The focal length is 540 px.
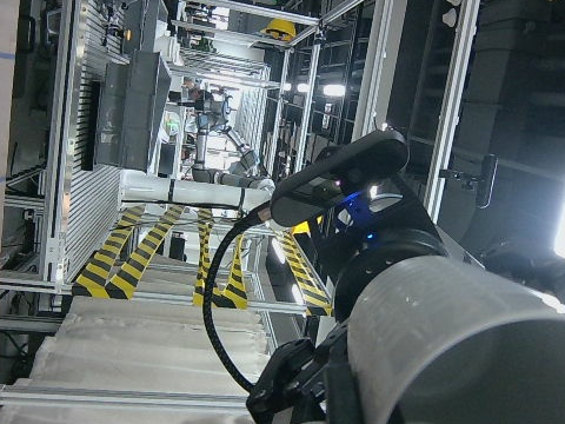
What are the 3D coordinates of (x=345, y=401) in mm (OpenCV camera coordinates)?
(16, 47, 135)

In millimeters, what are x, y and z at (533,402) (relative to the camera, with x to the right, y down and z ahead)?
(82, 62, 175)

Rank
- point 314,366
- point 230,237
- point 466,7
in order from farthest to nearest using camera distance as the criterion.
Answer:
point 466,7
point 230,237
point 314,366

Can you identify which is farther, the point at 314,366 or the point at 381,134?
the point at 381,134

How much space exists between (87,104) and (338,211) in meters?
1.730

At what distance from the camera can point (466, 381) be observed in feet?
0.651

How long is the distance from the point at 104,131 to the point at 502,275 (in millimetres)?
1829

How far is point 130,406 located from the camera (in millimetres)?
1531

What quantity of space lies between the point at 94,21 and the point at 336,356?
5.941ft

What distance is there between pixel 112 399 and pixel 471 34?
1.306m

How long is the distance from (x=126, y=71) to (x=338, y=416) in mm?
1908

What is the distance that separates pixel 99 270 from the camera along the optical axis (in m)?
2.173

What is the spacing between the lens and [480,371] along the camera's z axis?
0.646 feet

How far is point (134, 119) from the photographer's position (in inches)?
75.20

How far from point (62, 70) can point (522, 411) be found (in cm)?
170.5

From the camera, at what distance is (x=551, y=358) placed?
0.541ft

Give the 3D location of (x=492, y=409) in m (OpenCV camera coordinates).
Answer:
(0.073, 0.069, 0.187)

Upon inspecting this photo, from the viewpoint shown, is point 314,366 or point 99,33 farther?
point 99,33

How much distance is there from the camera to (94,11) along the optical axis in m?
1.752

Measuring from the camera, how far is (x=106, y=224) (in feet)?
8.693

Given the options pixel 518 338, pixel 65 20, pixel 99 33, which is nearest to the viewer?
pixel 518 338

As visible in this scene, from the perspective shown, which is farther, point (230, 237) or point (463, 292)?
point (230, 237)

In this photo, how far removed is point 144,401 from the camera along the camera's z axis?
5.084ft
